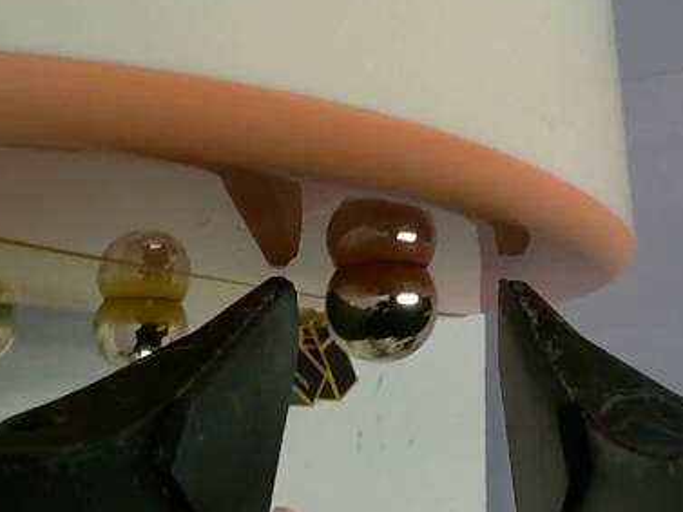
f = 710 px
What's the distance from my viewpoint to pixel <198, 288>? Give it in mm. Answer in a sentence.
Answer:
The estimated depth of pixel <198, 288> from the camera is 181 mm.
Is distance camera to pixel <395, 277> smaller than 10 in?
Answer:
Yep
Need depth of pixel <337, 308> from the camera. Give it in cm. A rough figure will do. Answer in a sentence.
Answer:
The distance between the lens and pixel <337, 308> is 13 cm.
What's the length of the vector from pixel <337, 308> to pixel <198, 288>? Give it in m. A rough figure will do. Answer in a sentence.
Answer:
Taking depth into account, pixel <337, 308> and pixel <198, 288> are 0.06 m apart.
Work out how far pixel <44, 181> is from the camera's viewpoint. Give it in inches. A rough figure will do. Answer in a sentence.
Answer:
Pixel <44, 181> appears at a camera distance of 4 in.
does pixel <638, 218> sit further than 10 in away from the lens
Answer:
Yep
